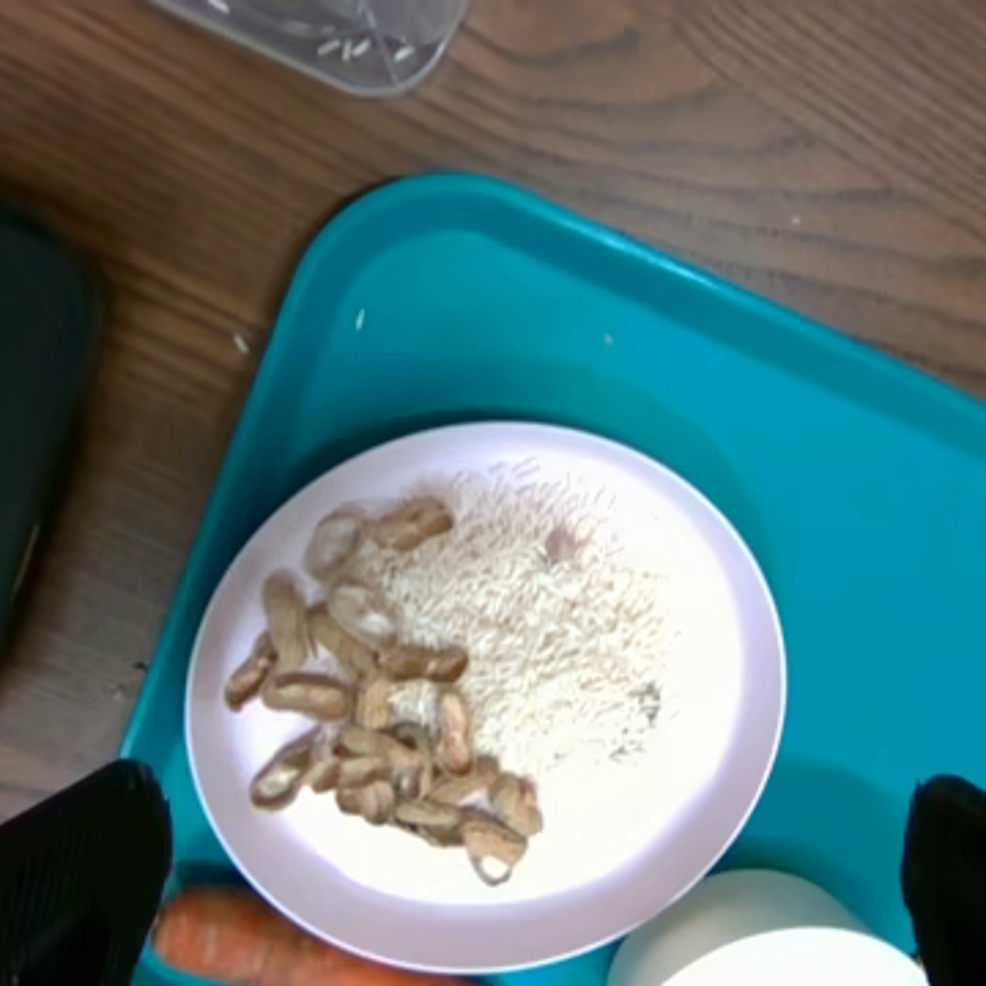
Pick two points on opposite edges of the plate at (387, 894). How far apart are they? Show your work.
Actual size: about 18.6 cm
Edge pixels: (187, 697), (784, 697)
Apparent size = 784 - 187 = 597 px
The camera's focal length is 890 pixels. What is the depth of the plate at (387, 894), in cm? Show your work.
Depth = focal length * actual size / apparent size = 890 * 18.6 / 597 = 27.7 cm
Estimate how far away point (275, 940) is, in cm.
28.0
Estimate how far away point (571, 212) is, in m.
0.252
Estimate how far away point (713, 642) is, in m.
0.293
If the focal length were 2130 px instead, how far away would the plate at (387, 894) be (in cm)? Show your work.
Depth = focal length * actual size / apparent size = 2130 * 18.6 / 597 = 66.4 cm
